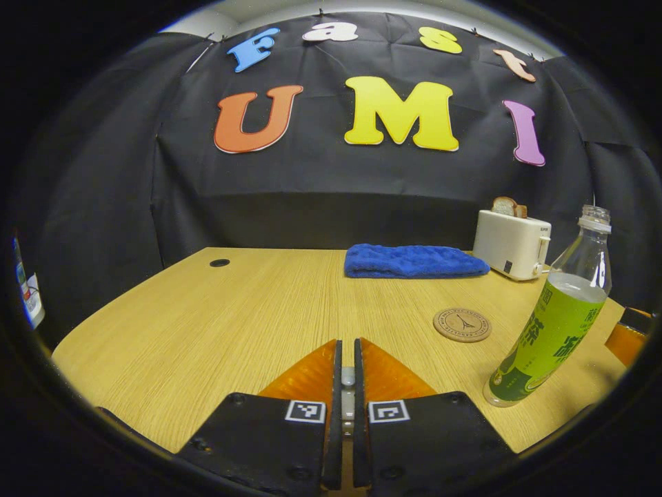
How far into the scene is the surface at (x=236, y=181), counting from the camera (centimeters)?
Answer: 59.7 cm
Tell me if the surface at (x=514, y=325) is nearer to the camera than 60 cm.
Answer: yes
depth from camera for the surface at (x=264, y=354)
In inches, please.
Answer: 8.6 in
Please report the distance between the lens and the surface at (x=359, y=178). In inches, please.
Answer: 22.3 in
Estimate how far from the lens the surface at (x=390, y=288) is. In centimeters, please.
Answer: 39.3 cm
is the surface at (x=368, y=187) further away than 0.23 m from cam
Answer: yes
